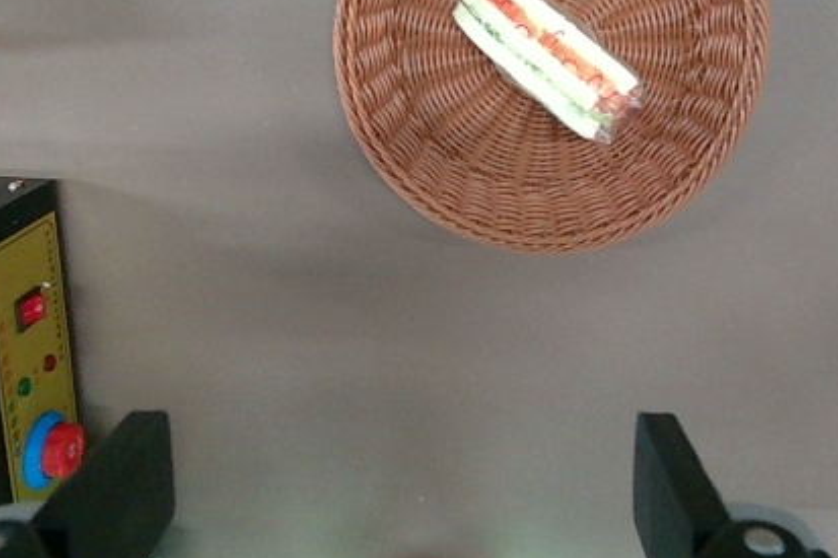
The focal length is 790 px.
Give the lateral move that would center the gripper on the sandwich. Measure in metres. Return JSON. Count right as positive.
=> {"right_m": 0.064}
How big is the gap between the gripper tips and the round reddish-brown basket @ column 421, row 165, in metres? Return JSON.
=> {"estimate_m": 0.418}
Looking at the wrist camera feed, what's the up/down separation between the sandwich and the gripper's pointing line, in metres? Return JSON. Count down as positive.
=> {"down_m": -0.071}
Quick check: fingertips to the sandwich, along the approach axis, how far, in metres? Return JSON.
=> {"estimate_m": 0.344}
